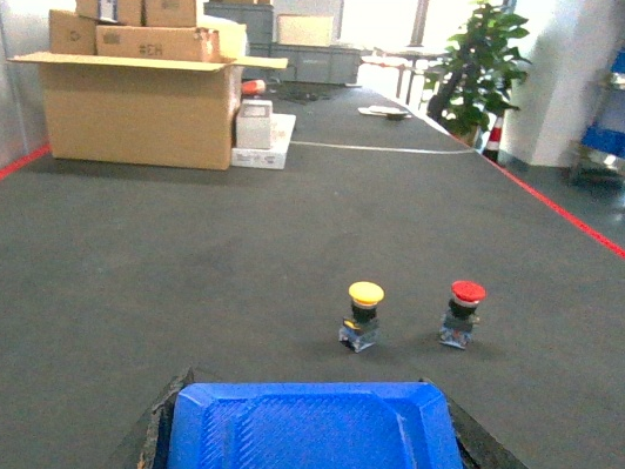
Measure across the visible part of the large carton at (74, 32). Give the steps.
Real size ≈ 11.2 cm
Edge pixels: (49, 32), (95, 32)
Size in pixels = 95 − 49 = 46 px
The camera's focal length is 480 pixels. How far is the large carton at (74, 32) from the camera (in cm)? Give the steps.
Distance = focal length × real size ÷ size in pixels = 480 × 11.2 ÷ 46 = 116.9 cm
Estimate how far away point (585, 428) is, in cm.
48.5
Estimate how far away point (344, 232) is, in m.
0.910
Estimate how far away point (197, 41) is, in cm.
109.9
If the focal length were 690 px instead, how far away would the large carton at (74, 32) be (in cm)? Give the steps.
Distance = focal length × real size ÷ size in pixels = 690 × 11.2 ÷ 46 = 168.0 cm
